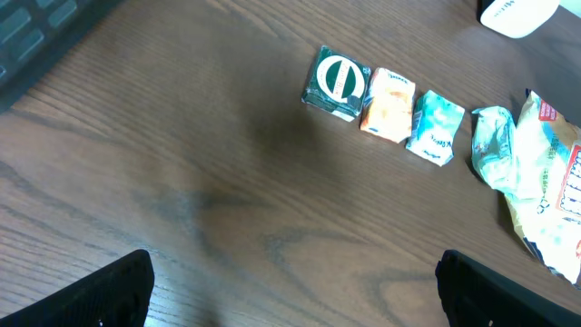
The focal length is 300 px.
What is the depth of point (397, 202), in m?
0.324
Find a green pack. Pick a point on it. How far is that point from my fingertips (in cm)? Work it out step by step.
Where the fingertips would meet: at (289, 268), depth ≈ 9.5 cm
Green pack: at (336, 89), depth ≈ 30.8 cm
Forward = object depth - fingertip depth = 30.8 - 9.5 = 21.3 cm
Right of the fingertips ≈ 4.6 cm
Down from the fingertips ≈ -11.2 cm
Distance = √(forward² + right² + down²) = √(21.3² + 4.6² + (-11.2)²) = 24.5 cm
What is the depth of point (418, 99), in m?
0.370
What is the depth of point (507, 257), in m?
0.348
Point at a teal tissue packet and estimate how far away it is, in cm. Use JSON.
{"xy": [493, 141], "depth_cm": 35.3}
